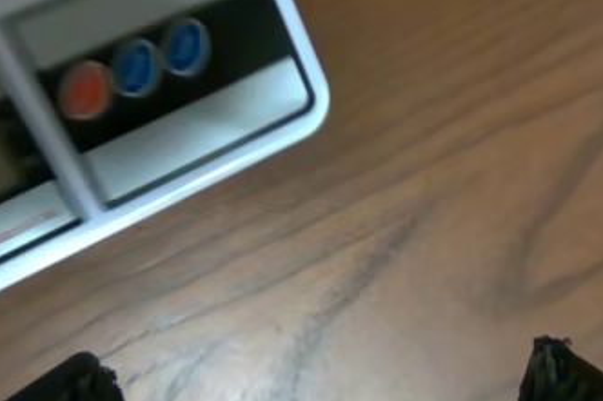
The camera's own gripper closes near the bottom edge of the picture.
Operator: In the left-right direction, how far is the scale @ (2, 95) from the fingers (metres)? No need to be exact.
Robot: 0.08m to the left.
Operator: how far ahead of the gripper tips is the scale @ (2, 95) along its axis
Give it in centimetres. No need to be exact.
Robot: 7cm.
